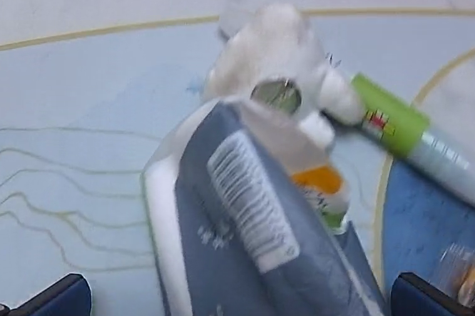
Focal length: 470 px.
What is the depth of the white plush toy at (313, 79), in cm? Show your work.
True size ~ 5.6 cm
Edge pixels: (227, 42), (361, 100)
Apparent size = sqrt((361 - 227)**2 + (100 - 42)**2) = 146 px
Depth = focal length * true size / apparent size = 470 * 5.6 / 146 = 18.0 cm
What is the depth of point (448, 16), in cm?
22.9
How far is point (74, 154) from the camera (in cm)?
18.8
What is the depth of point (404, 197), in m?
0.18
